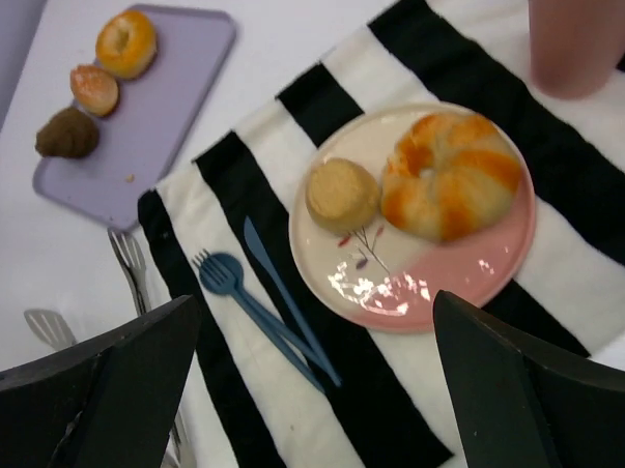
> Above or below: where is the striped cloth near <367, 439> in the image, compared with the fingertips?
Below
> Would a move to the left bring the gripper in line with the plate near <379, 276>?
No
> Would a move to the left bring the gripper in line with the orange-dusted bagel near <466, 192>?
No
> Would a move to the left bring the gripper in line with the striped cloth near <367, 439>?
No
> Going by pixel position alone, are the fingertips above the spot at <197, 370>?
Yes
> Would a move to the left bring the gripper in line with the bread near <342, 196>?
No
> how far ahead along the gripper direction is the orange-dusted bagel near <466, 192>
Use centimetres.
13.9 cm
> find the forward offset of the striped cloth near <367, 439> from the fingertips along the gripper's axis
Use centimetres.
1.1 cm
